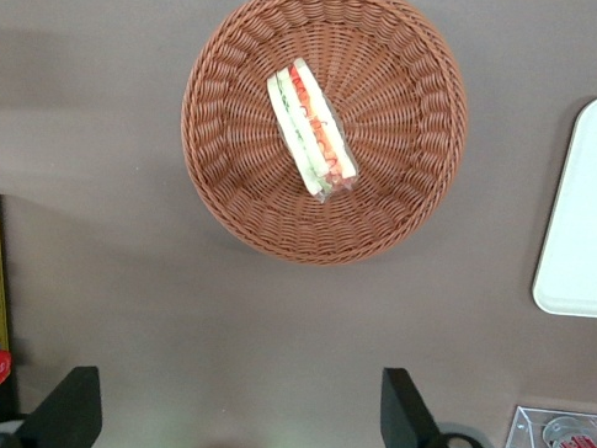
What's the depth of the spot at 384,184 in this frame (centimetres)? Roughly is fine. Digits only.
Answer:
55
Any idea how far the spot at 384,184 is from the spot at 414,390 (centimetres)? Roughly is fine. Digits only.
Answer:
44
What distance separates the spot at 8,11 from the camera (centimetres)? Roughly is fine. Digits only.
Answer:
51
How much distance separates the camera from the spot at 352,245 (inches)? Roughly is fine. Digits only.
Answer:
21
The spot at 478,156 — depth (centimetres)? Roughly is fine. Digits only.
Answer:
55
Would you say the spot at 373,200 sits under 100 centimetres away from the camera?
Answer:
Yes.
